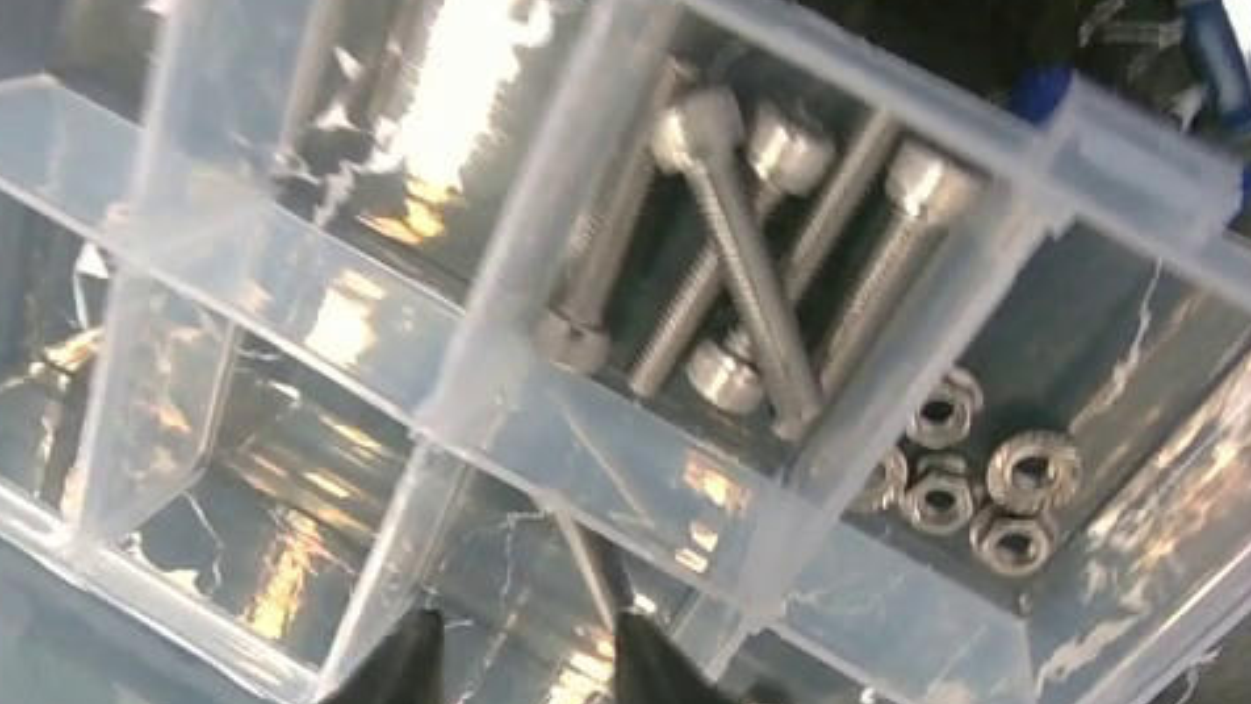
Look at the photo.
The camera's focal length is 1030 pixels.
What vertical direction in the picture is the tiny silvery screw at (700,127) from the silvery nut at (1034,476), up or down?
=> Up
To bring the silvery nut to the tiny silvery screw, should the robot move it toward the left or the right side of the image?
=> Left
Is the silvery nut too wide to fit in a gripper that opens to 30 millimetres? Answer yes or no.
=> No
